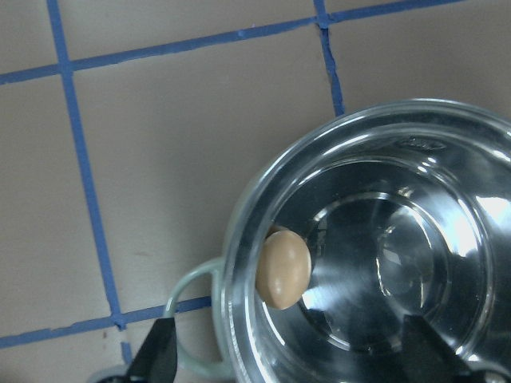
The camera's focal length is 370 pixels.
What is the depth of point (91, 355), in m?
0.340
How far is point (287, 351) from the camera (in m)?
0.292
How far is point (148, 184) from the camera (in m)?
0.344
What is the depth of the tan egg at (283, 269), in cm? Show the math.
Actual size ≈ 5.8 cm
Endpoints: (276, 308), (292, 231)
Size in pixels = √((292 - 276)² + (308 - 231)²) = 79 px
Distance from the camera = focal length × actual size / size in pixels = 370 × 5.8 / 79 = 27.2 cm
